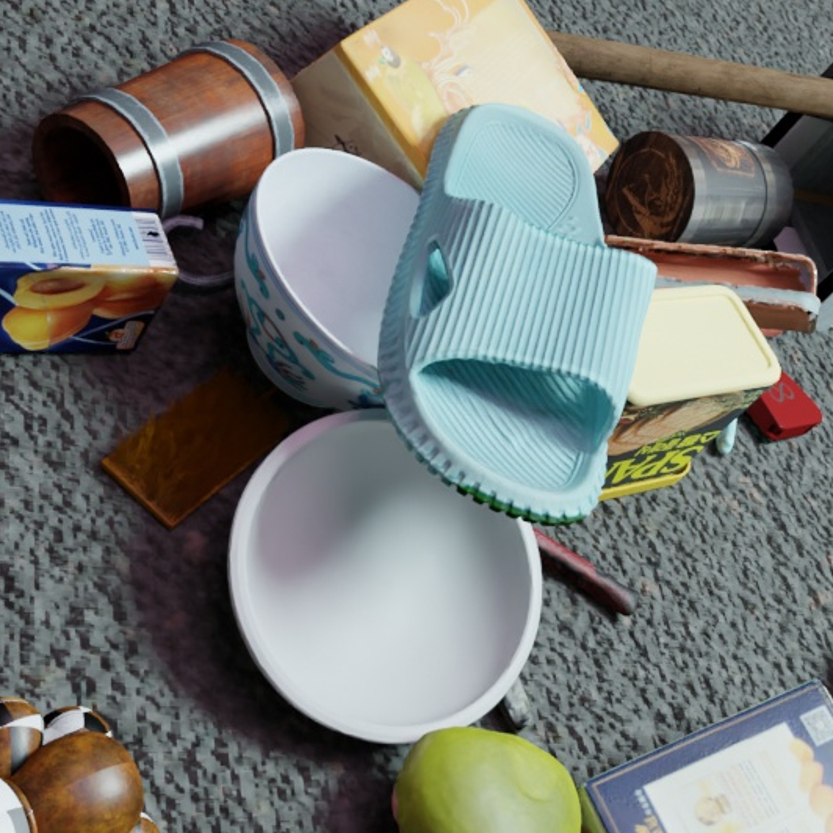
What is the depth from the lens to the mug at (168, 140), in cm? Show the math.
Opposite edges: (41, 196), (293, 87)
Real size across the line of sight ≈ 13.7 cm
Size in the image = sqrt((293 - 41)^2 + (196 - 87)^2) = 275 px
Focal length ≈ 1440 px
Distance from the camera = focal length * real size / size in the image = 1440 * 13.7 / 275 = 71.7 cm
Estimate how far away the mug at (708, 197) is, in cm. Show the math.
Opposite edges: (600, 183), (793, 204)
Real size across the line of sight ≈ 13.3 cm
Size in the image = sqrt((793 - 600)^2 + (204 - 183)^2) = 194 px
Distance from the camera = focal length * real size / size in the image = 1440 * 13.3 / 194 = 98.7 cm
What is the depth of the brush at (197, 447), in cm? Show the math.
Opposite edges: (132, 497), (269, 388)
Real size across the line of sight ≈ 8.2 cm
Size in the image = sqrt((269 - 132)^2 + (497 - 388)^2) = 175 px
Distance from the camera = focal length * real size / size in the image = 1440 * 8.2 / 175 = 67.5 cm
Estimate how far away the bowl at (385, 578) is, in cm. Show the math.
Opposite edges: (383, 410), (383, 745)
Real size across the line of sight ≈ 15.1 cm
Size in the image = 745 - 410 = 335 px
Distance from the camera = focal length * real size / size in the image = 1440 * 15.1 / 335 = 64.9 cm
